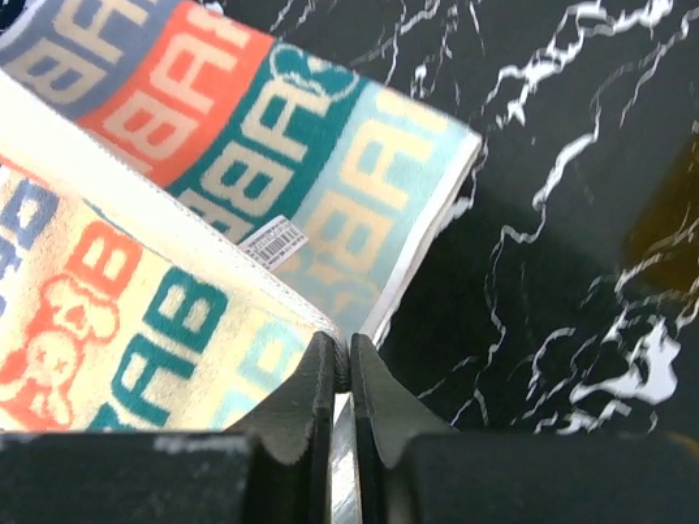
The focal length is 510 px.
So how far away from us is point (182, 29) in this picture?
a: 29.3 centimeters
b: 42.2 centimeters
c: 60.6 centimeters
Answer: a
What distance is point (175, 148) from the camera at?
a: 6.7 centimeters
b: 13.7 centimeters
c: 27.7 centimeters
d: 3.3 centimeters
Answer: c
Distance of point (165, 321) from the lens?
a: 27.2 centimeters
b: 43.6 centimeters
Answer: a
